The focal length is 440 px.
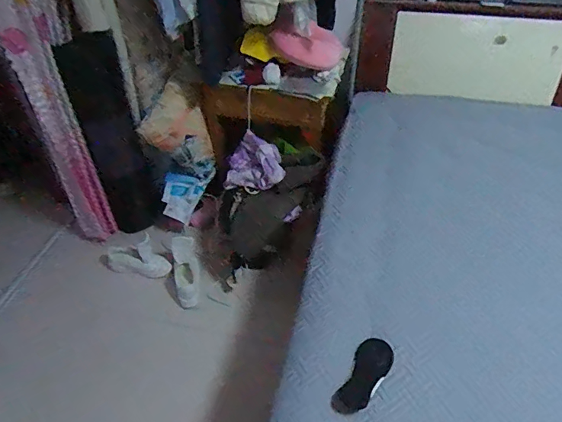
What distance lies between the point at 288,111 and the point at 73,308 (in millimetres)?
1185

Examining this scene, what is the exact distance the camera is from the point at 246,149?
177.0 cm

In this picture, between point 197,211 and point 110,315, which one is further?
point 197,211

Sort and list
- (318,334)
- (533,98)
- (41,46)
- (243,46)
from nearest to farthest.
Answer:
(318,334)
(41,46)
(243,46)
(533,98)

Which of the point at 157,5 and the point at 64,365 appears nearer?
the point at 157,5

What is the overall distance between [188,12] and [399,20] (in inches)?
35.48

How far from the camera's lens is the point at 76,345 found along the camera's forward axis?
5.706ft

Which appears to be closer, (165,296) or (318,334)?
(318,334)

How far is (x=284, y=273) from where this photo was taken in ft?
5.934

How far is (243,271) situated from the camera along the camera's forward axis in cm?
183.2

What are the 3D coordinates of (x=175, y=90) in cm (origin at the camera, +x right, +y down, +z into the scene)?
(-43.3, -49.6, 178.0)

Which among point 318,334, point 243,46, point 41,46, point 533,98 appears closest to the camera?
point 318,334

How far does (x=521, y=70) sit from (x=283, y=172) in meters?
1.099

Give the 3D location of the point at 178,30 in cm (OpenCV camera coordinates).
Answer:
(-39.2, -68.5, 163.9)

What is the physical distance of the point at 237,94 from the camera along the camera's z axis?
6.016ft

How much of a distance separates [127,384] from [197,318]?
349 millimetres

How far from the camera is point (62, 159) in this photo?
68.70 inches

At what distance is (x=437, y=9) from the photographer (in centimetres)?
181.6

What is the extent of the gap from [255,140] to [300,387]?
41.20 inches

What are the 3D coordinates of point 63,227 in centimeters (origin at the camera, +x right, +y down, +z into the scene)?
(-94.7, 7.2, 191.0)

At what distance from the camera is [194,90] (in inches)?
71.19

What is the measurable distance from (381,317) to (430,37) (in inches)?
53.20

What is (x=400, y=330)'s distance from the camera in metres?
1.072
